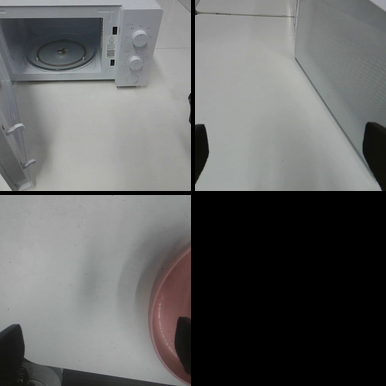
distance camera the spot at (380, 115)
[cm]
Approximately 31.8 centimeters

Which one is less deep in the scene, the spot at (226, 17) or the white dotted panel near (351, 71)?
The white dotted panel near (351, 71)

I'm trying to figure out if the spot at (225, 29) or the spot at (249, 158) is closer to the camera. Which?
The spot at (249, 158)

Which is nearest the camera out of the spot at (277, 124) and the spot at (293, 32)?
The spot at (277, 124)

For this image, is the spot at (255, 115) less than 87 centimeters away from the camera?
Yes

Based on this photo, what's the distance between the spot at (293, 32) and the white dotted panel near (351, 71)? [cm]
Approximately 35.2 centimeters

